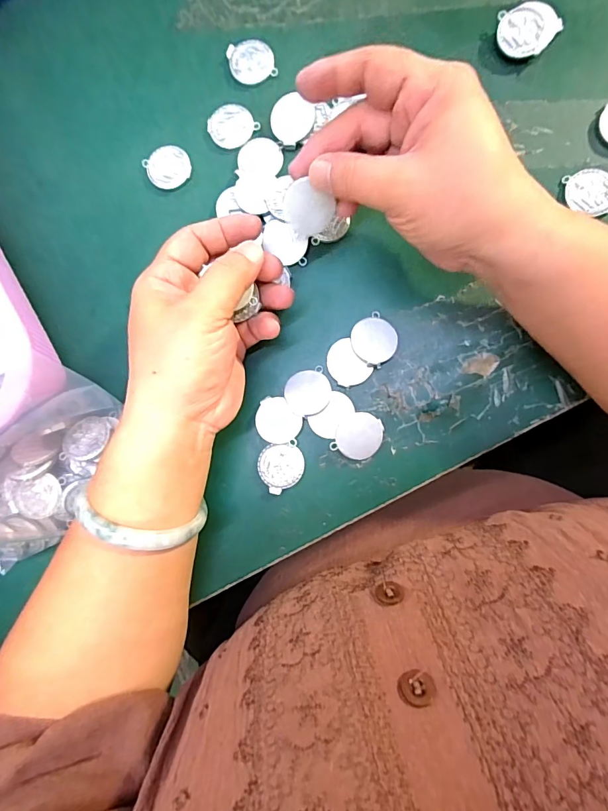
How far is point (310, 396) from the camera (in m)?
0.261
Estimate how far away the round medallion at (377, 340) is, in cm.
26.2
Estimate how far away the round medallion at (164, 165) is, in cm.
28.3
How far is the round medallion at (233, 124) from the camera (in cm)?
27.9
